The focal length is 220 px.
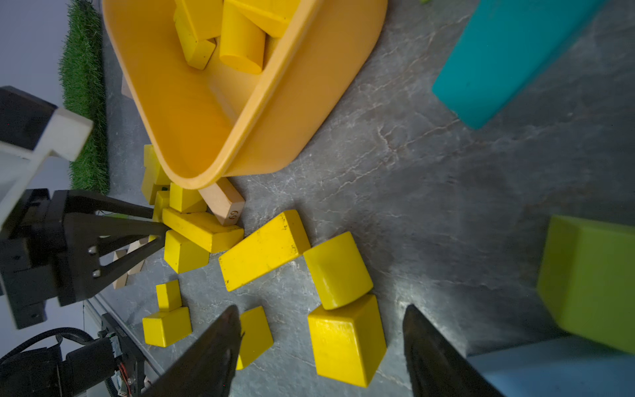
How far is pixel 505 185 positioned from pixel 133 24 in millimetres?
284

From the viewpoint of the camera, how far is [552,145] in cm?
8.8

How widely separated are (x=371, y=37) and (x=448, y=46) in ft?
0.121

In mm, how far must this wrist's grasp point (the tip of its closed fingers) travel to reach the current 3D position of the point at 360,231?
55

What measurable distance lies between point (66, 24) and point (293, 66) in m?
0.803

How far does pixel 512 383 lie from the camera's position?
0.280 ft

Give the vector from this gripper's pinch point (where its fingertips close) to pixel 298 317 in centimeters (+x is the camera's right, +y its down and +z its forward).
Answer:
(-1.6, 3.5, 7.0)

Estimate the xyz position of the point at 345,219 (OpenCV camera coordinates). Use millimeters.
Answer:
(17, 15, 141)

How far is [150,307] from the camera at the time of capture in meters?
0.328

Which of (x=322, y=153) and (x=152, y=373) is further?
(x=152, y=373)

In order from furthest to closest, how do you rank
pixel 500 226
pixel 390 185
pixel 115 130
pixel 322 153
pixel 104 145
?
pixel 104 145 → pixel 115 130 → pixel 322 153 → pixel 390 185 → pixel 500 226

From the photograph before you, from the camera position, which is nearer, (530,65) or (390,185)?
(530,65)

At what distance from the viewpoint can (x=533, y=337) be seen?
93mm

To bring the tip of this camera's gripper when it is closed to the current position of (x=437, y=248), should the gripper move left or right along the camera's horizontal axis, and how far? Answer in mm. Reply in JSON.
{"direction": "right", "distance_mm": 59}

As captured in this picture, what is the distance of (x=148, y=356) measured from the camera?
34.9cm

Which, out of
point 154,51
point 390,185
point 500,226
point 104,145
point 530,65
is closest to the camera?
point 530,65

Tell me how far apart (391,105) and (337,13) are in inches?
2.12

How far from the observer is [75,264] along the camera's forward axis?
0.166 m

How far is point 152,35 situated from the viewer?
0.645 ft

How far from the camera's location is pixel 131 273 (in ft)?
1.120

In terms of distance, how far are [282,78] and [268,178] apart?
9.9 cm

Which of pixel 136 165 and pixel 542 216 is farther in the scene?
pixel 136 165

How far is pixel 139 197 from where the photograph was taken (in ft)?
1.117

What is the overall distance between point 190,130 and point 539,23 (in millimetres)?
186

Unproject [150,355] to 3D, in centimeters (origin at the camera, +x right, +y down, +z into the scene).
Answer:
(-25.7, 23.1, 34.0)

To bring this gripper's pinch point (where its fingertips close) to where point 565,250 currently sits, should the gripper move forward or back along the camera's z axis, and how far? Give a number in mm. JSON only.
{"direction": "back", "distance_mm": 24}

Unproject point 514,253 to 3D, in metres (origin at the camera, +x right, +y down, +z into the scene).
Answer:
(0.084, 0.024, 0.096)
